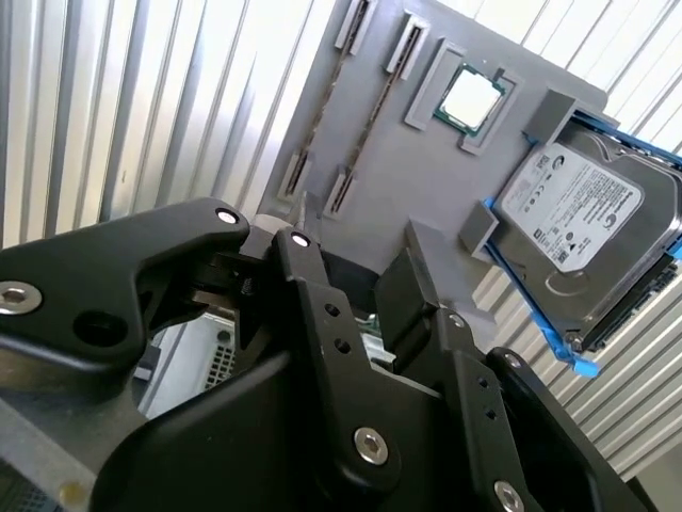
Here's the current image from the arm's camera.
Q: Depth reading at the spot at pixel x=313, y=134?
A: about 30.7 centimeters
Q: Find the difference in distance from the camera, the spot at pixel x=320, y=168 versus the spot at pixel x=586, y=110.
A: about 5.3 centimeters
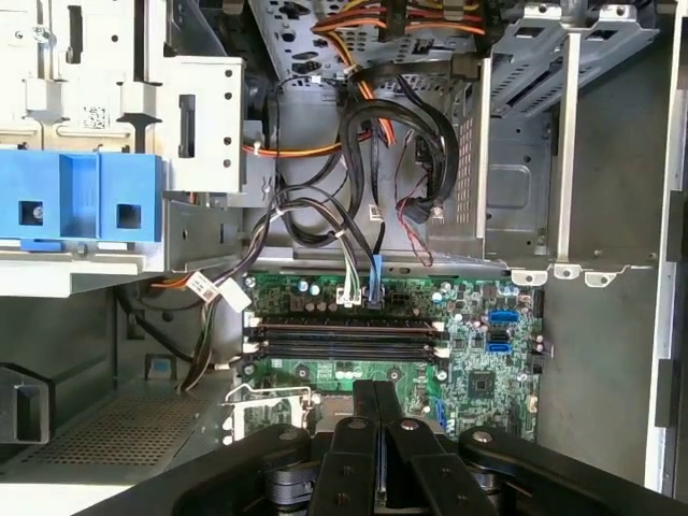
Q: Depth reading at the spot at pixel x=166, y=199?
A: about 19.5 centimeters
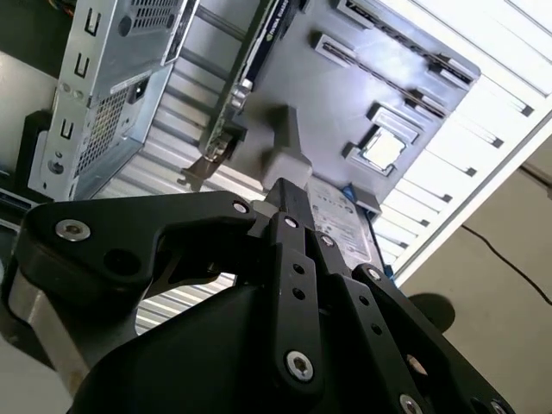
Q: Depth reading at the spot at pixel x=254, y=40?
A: about 24.6 centimeters
